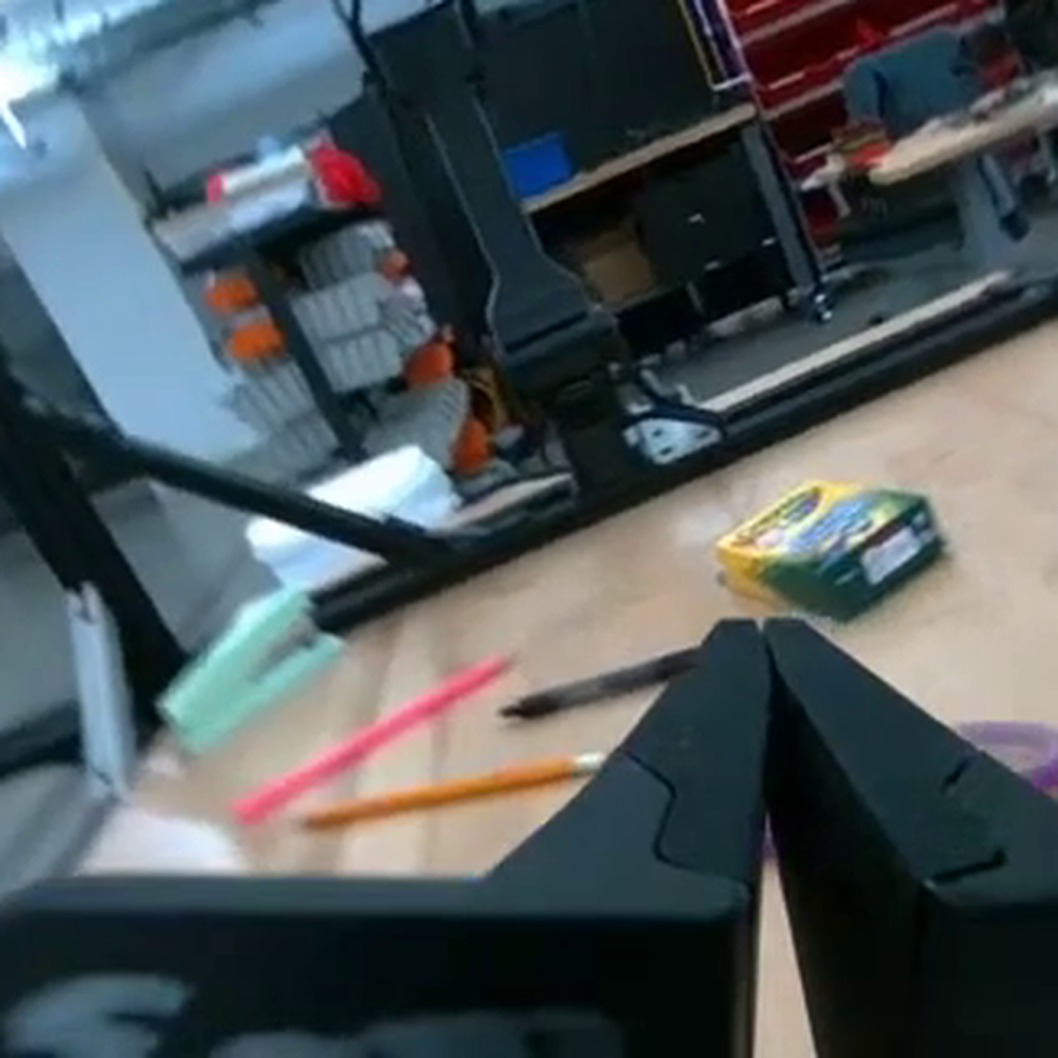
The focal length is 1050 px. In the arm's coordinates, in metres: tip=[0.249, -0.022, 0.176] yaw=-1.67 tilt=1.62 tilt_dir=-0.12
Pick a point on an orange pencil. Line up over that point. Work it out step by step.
Orange pencil: pixel (543, 770)
Where the gripper would land: below the image
Gap right in the image ≈ -0.142 m
Gap up in the image ≈ 0.310 m
Image right, in the arm's axes = (cos(yaw), sin(yaw)) = (cos(-1.67), sin(-1.67)) = (-0.099, -0.995)
Image up, in the arm's axes = (-sin(yaw), cos(yaw)) = (0.995, -0.099)
Move = gap right × image right + gap up × image up = -0.142 × (-0.099, -0.995) + 0.310 × (0.995, -0.099) = (0.323, 0.111) m
Goal = tip + move = (0.249, -0.022) + (0.323, 0.111) = (0.572, 0.089) m
Distance to move = √(0.323² + 0.111²) = 0.342 m
Lined up to begin with (within 0.02 m)? 0.342 ≥ 0.02, so no
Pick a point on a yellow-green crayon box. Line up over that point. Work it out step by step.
Yellow-green crayon box: pixel (838, 540)
Where the gripper would land: below the image
Gap right in the image ≈ 0.018 m
Gap up in the image ≈ 0.373 m
Image right, in the arm's axes = (cos(yaw), sin(yaw)) = (cos(-1.67), sin(-1.67)) = (-0.099, -0.995)
Image up, in the arm's axes = (-sin(yaw), cos(yaw)) = (0.995, -0.099)
Move = gap right × image right + gap up × image up = 0.018 × (-0.099, -0.995) + 0.373 × (0.995, -0.099) = (0.369, -0.055) m
Goal = tip + move = (0.249, -0.022) + (0.369, -0.055) = (0.618, -0.077) m
Distance to move = √(0.369² + (-0.055)²) = 0.373 m
Lined up to begin with (within 0.02 m)? 0.373 ≥ 0.02, so no
